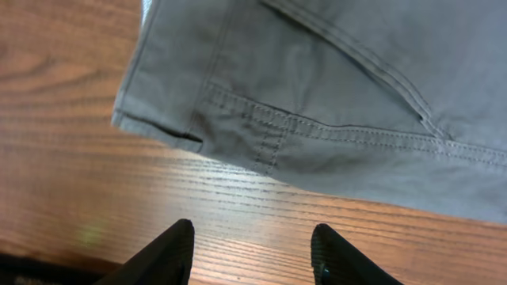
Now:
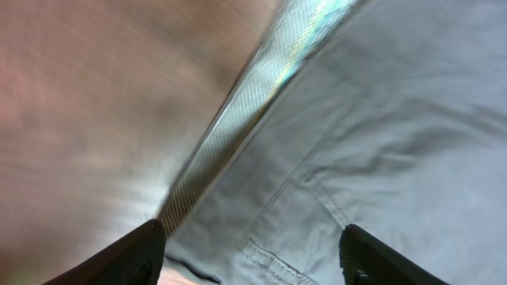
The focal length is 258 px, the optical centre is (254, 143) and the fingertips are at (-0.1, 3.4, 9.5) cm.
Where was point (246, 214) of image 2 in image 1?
[198, 54]
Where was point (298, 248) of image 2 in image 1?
[277, 84]
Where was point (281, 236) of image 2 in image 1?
[251, 73]
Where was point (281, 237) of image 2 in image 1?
[251, 74]
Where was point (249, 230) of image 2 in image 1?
[210, 73]
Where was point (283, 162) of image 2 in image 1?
out of view
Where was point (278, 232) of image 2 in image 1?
[245, 69]
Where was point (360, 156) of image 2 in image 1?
out of view
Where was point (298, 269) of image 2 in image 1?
[286, 109]
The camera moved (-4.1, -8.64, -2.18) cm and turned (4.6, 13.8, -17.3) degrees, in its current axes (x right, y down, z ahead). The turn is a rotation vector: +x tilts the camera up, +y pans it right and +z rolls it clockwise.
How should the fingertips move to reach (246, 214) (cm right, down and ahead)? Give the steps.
Same point in image 1: (198, 54)
Lens distortion: small
With the camera's turn undone = (198, 54) rotated by (-4.6, -13.8, 17.3) degrees = (160, 48)
Disparity in y = 48 - 214 = -166 px
Pixels from centre = 48 - 143 = -95 px
Depth = (focal length · move down - pixels from centre · move ahead) / disparity = (258 · (-8.64) - (-95) · (-2.18)) / (-166) = (-2229.12 - 207.1) / (-166) = -2436.22 / (-166) = 14.7 cm
Right of the camera = (x - centre x) · depth / focal length = (246 - 254) · 14.7 / 258 = -0.5 cm
Down from the camera = (y - centre y) · depth / focal length = (214 - 143) · 14.7 / 258 = 4.0 cm
Offset = (right, down, depth) - fingertips = (-0.5, 4.0, 14.7) - (-0.1, 3.4, 9.5) = (-0.4, 0.6, 5.2) cm
Would closing now pinch that exact spot? no
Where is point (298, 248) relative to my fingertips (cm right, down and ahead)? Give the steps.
Same point in image 1: (277, 84)
Lens distortion: small
With the camera's turn undone = (277, 84) rotated by (-4.6, -13.8, 17.3) degrees = (229, 105)
Disparity in y = 105 - 248 = -143 px
Pixels from centre = 105 - 143 = -38 px
Depth = (focal length · move down - pixels from centre · move ahead) / disparity = (258 · (-8.64) - (-38) · (-2.18)) / (-143) = (-2229.12 - 82.84) / (-143) = -2311.96 / (-143) = 16.2 cm
Right of the camera = (x - centre x) · depth / focal length = (298 - 254) · 16.2 / 258 = 2.8 cm
Down from the camera = (y - centre y) · depth / focal length = (248 - 143) · 16.2 / 258 = 6.6 cm
Offset = (right, down, depth) - fingertips = (2.8, 6.6, 16.2) - (-0.1, 3.4, 9.5) = (2.9, 3.2, 6.7) cm
Would closing now pinch that exact spot? no
